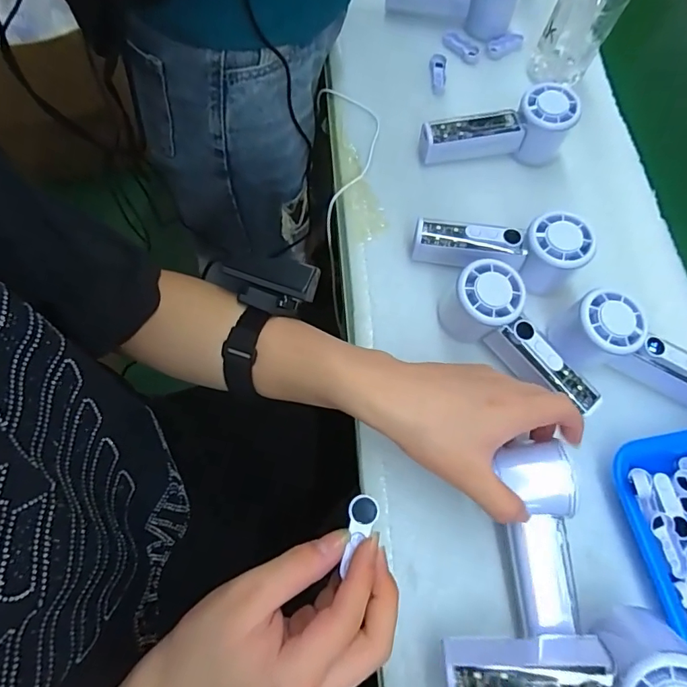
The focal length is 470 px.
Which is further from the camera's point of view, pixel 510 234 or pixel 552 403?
pixel 510 234

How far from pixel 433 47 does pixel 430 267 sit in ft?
1.003

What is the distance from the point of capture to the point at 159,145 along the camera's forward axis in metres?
0.535

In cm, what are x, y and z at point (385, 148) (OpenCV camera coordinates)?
(5.2, -24.2, 58.5)

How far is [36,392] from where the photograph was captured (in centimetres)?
26.8

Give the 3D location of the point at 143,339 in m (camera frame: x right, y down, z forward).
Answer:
(-0.159, -0.003, 0.376)

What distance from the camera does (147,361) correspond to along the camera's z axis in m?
0.388

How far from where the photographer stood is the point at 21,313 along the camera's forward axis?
0.862ft

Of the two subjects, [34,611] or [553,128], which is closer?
[34,611]

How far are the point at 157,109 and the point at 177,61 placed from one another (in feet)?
0.253

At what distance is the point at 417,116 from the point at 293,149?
0.162 meters

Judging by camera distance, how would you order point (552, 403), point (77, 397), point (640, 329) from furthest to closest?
point (640, 329) > point (552, 403) > point (77, 397)

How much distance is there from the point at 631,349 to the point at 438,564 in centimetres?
23.0

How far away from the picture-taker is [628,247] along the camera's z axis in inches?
19.53

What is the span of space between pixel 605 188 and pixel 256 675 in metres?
0.556

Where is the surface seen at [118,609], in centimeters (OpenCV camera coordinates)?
(-15.4, 18.3, 32.5)

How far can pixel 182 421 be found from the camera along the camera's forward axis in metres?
0.563

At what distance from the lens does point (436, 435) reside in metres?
0.312

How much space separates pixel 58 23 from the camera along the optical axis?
117.2 cm

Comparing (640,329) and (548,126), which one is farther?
(548,126)

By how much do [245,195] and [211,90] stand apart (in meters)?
0.130

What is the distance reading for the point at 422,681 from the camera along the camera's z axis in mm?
340

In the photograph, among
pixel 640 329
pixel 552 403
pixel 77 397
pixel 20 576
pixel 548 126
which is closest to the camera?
pixel 20 576
